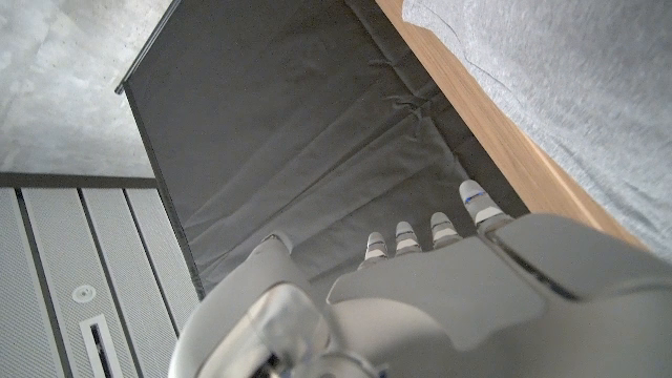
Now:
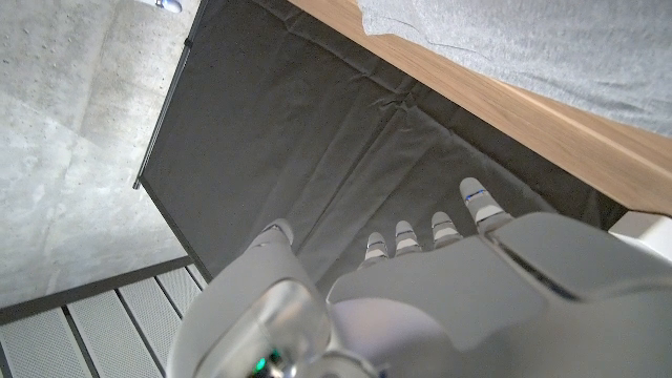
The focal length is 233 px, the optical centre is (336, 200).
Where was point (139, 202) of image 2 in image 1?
[119, 108]
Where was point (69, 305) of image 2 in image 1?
[24, 189]
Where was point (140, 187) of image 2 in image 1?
[122, 93]
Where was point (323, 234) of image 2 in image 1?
[299, 214]
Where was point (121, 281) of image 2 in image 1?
[86, 183]
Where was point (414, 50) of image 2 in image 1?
[447, 58]
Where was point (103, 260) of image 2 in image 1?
[69, 156]
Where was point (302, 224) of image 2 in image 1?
[280, 195]
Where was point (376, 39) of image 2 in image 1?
[412, 28]
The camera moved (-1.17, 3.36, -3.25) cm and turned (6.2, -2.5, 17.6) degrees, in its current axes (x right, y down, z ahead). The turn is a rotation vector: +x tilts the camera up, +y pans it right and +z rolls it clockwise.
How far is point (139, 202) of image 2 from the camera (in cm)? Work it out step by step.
Match in image 1: (119, 108)
Lens distortion: small, but non-square pixels can throw off triangulation
Depth ≈ 120.3 cm
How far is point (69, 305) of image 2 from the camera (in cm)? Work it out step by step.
Match in image 1: (24, 189)
Lens distortion: small, but non-square pixels can throw off triangulation
Depth ≈ 119.9 cm
